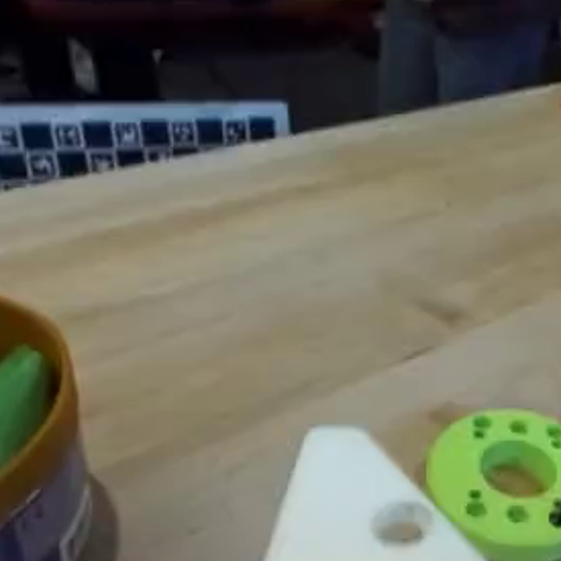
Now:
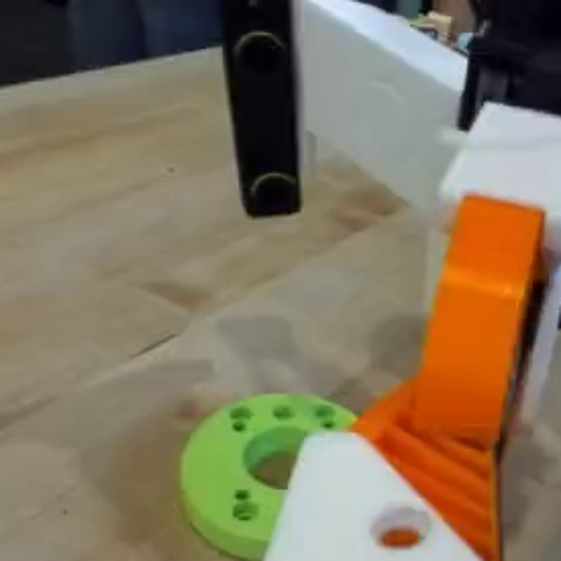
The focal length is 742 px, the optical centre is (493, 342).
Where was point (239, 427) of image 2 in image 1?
[479, 434]
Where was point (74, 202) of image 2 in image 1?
[368, 227]
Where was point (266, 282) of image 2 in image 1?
[516, 309]
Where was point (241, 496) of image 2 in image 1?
[474, 496]
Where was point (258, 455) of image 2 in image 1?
[491, 462]
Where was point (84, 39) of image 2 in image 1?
[388, 88]
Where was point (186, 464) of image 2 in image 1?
[432, 460]
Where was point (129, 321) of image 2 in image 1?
[400, 331]
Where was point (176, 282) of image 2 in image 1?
[441, 302]
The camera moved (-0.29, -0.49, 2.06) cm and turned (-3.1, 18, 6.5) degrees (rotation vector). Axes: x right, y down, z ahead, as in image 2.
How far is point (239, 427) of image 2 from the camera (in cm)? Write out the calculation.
In image 1: (479, 434)
Lens distortion: small
With the camera's turn undone = (479, 434) rotated by (3.1, -18, -6.5) degrees = (247, 412)
Shift in y = 412 − 427 = -15 px
Pixels from centre = 412 − 342 = 70 px
Depth = (focal length × move down − pixels from centre × move ahead) / shift = (742 × (-0.49) − 70 × 2.06) / (-15) = (-363.58 − 144.2) / (-15) = -507.78 / (-15) = 33.9 cm
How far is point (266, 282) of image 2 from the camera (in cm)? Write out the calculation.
In image 1: (516, 309)
Lens distortion: small
With the camera's turn undone = (516, 309) rotated by (3.1, -18, -6.5) degrees = (271, 277)
Shift in x = 271 − 266 = 5 px, too small to triangulate
Depth ≈ 46.8 cm
